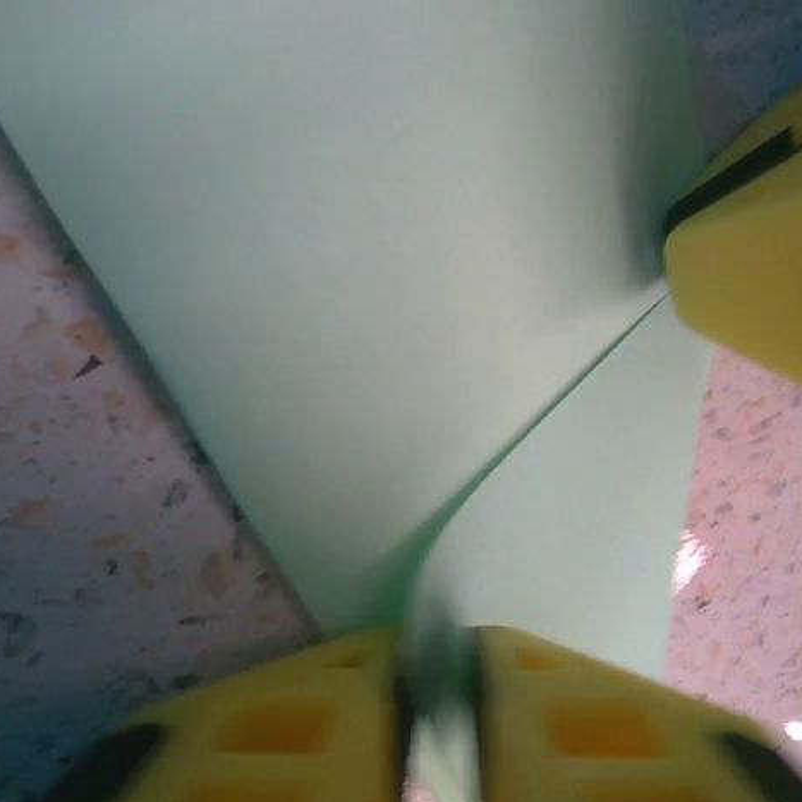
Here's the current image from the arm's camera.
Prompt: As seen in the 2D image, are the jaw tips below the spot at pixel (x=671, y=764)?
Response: No.

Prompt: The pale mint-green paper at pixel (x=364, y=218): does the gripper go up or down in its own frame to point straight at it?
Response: Up.

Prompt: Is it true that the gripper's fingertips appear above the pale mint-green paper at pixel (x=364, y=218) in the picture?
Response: No.

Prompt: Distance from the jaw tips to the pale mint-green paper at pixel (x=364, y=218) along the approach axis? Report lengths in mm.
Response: Approx. 19 millimetres.

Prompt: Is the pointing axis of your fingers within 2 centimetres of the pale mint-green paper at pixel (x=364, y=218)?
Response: No.

